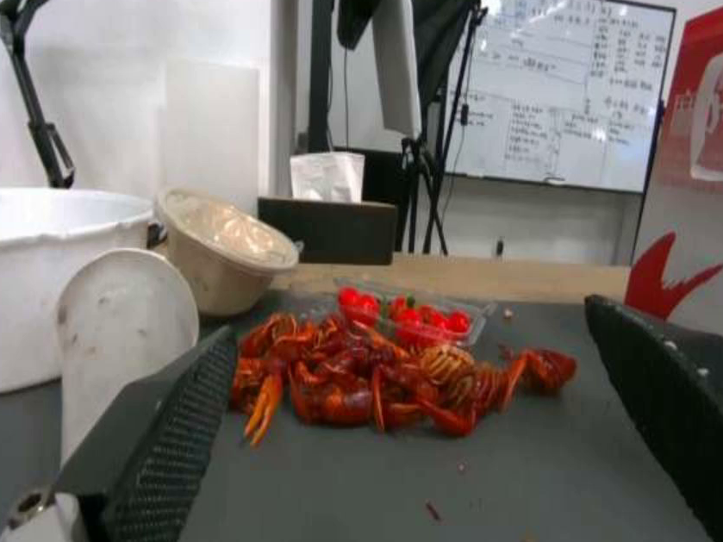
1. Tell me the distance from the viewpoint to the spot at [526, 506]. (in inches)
9.7
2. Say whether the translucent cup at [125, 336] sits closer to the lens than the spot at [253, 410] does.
Yes.
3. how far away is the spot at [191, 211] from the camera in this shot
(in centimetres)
46.9
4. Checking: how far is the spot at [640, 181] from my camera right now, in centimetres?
279.3
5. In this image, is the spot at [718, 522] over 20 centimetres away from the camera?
No.
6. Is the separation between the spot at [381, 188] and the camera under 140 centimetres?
No.
